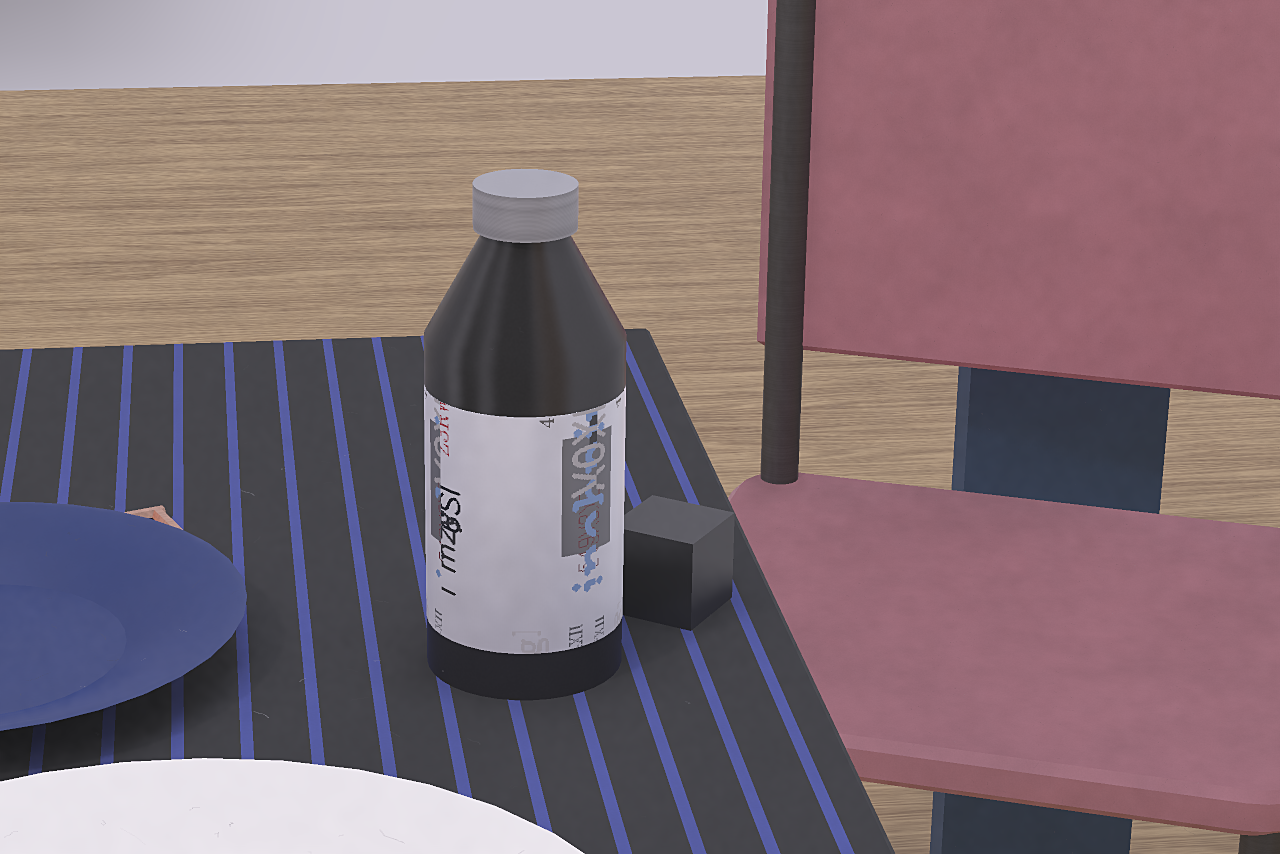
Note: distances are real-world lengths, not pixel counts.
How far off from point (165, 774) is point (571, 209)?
0.193m

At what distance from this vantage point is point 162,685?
2.735ft

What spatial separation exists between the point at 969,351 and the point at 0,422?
1097 mm

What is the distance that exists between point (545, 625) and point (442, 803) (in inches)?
3.92

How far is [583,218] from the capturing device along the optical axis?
4.311 m

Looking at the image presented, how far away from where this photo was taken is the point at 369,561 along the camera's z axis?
92.1 cm

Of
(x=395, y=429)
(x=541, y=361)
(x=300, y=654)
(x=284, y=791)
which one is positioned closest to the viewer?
(x=284, y=791)

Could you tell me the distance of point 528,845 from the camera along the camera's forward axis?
71.4cm

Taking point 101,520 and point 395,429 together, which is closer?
point 101,520

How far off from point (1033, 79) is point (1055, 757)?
0.505m

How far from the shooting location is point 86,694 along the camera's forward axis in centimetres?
80.3

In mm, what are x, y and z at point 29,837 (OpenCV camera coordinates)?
(-155, 104, 722)

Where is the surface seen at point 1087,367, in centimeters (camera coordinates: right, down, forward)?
(31.6, -4.2, 200.5)

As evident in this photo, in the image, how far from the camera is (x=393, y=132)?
15.619 feet

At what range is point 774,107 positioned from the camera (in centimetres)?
199.3

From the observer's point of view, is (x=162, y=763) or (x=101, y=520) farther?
(x=101, y=520)

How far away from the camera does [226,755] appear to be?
2.603 feet
